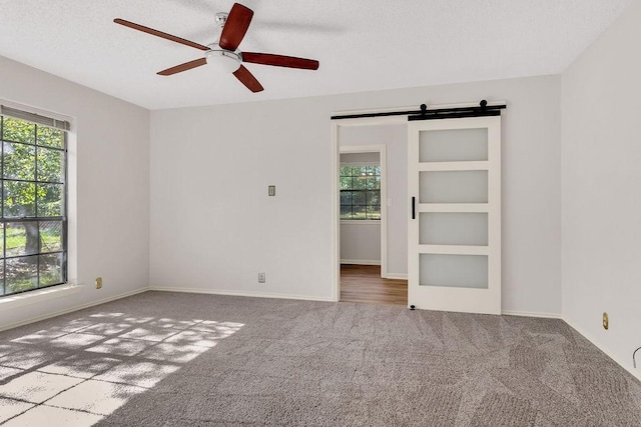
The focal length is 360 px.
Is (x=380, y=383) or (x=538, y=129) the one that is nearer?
(x=380, y=383)

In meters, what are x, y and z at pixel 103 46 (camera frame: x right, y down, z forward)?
(-1.82, -1.40, 2.99)

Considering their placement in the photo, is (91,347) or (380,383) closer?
(380,383)

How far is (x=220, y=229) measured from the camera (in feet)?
15.3

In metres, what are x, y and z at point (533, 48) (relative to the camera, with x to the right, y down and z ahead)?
(1.80, -1.40, 3.03)

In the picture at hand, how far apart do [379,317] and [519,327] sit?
1.29 meters

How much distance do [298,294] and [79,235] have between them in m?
2.55

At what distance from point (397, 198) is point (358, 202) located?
141 cm

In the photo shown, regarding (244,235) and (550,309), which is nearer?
(550,309)

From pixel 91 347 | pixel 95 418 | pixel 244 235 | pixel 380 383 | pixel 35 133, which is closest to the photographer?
pixel 95 418

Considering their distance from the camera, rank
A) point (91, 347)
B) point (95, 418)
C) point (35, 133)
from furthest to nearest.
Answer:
point (35, 133), point (91, 347), point (95, 418)

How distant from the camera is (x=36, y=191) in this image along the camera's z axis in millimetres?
3617

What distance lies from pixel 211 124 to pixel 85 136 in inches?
56.0

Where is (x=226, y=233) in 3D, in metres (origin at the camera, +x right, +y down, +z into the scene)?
(-1.22, 0.26, 4.64)

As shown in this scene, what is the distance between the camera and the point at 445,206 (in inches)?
152

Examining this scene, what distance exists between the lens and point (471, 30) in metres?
2.73

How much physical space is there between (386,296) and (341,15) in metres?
3.28

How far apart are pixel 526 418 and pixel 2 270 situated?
4.32 meters

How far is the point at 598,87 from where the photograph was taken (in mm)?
2848

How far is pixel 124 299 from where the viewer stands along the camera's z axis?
4.39 m

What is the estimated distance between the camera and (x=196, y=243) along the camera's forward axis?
475cm

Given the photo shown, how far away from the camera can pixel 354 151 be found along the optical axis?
607 cm

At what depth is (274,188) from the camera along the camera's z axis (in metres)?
4.46
